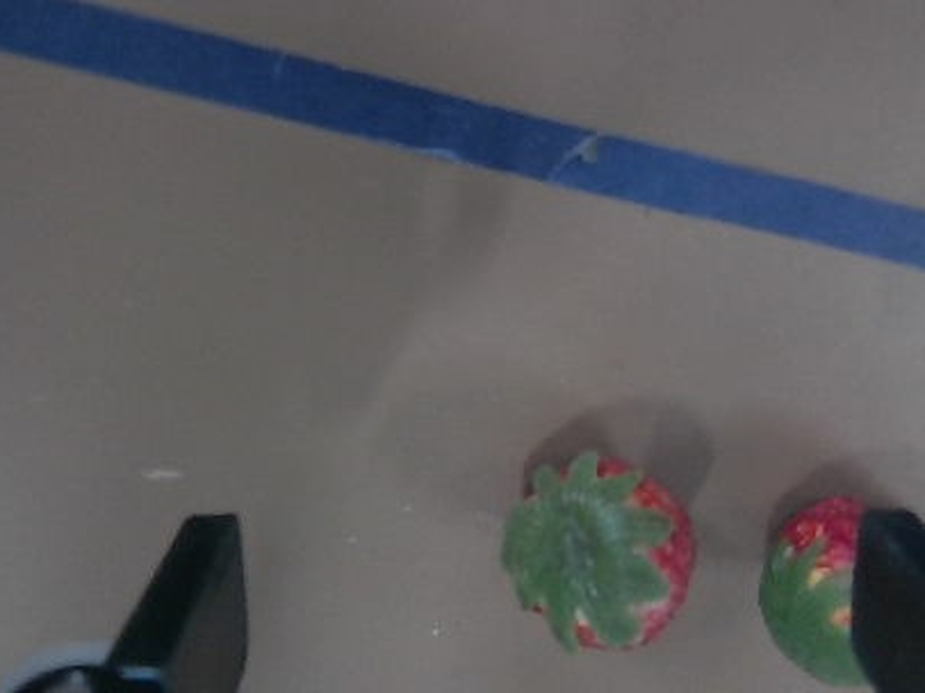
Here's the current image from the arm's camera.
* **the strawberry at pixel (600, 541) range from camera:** 16.7 cm.
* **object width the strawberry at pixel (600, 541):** 3.0 cm.
